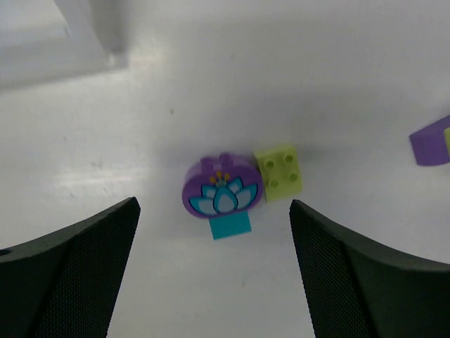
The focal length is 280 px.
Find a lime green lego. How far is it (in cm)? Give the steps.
Pixel: (277, 162)
Edge pixels: (274, 148), (286, 196)
Span in pixels = sqrt((286 - 274)^2 + (196 - 148)^2) = 49 px
Actual span ≈ 4.2 cm
Depth = focal length * actual span / span in pixels = 280 * 4.2 / 49 = 24.0 cm
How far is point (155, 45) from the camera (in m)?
0.204
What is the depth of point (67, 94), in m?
0.209
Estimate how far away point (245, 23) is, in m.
0.205
